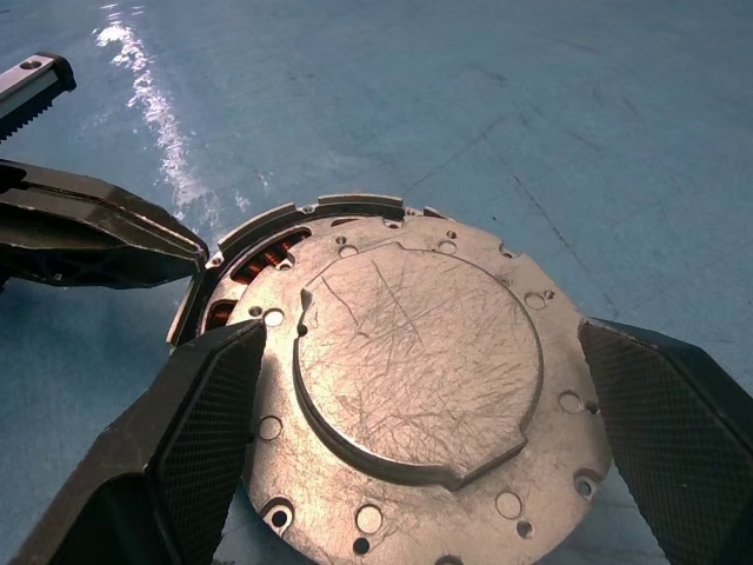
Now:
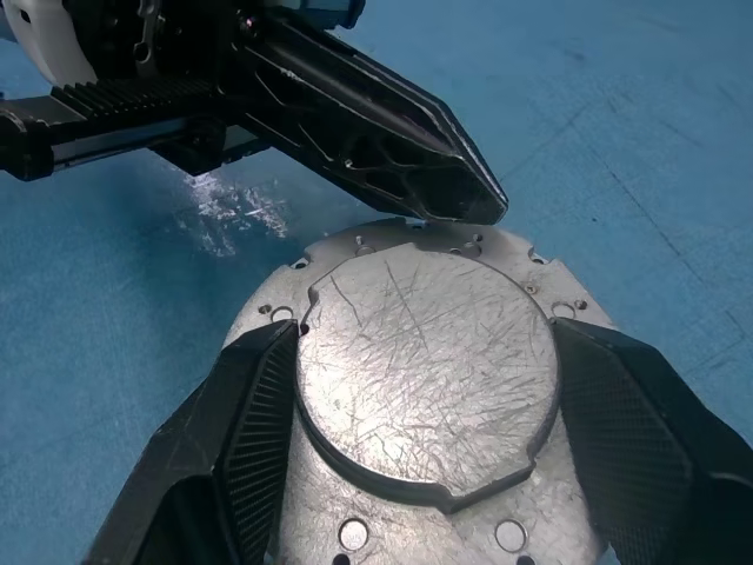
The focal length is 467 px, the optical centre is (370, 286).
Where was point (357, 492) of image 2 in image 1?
moved
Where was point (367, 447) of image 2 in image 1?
moved
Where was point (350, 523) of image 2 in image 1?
moved
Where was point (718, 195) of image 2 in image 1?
[610, 193]
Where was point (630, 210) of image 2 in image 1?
[527, 208]
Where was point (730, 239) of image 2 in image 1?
[616, 231]
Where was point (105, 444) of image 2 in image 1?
[33, 423]
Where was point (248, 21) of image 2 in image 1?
moved
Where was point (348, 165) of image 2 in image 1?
moved
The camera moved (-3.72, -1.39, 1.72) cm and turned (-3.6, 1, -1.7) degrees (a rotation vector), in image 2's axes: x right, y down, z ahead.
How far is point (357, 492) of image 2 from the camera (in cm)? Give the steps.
Match in image 1: it moved, so can't triangulate
Depth ≈ 8.5 cm
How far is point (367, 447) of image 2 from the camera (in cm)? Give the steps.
Match in image 1: it moved, so can't triangulate
Depth ≈ 8.6 cm
